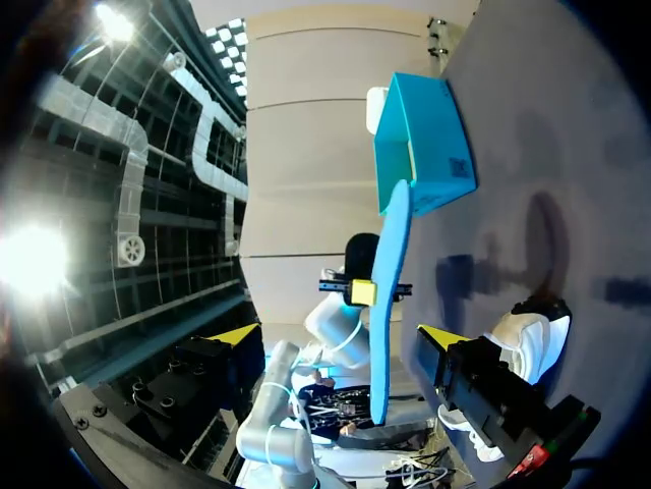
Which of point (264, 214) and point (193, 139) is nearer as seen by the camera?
point (264, 214)

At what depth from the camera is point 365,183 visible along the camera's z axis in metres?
1.891

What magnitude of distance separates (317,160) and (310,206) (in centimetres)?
42.8

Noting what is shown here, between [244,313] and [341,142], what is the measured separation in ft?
19.610

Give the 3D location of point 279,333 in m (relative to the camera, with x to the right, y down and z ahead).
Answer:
(-0.625, 0.853, 2.027)

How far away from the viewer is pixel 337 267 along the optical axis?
67.78 inches

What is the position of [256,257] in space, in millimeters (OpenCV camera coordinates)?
(-689, 55, 1683)

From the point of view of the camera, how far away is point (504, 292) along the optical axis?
0.290 metres

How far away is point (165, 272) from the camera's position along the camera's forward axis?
357.9 centimetres

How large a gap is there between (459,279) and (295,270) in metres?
1.446

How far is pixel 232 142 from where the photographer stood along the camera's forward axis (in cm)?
499.7

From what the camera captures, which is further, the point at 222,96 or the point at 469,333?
the point at 222,96

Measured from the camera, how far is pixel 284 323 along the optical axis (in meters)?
2.052

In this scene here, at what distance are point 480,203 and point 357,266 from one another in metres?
0.280

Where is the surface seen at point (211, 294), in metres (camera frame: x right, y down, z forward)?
(-3.623, 1.246, 5.151)

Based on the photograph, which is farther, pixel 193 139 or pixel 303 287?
pixel 193 139

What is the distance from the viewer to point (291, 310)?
1956mm

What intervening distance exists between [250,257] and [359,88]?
178.5 centimetres

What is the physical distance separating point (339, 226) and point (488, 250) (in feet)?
4.843

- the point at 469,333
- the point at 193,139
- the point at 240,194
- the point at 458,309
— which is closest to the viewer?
the point at 469,333

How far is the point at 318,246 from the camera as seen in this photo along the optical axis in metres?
1.721

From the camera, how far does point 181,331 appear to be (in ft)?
11.390

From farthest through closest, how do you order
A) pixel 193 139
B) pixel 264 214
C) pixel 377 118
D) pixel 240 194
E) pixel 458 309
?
1. pixel 240 194
2. pixel 193 139
3. pixel 264 214
4. pixel 377 118
5. pixel 458 309
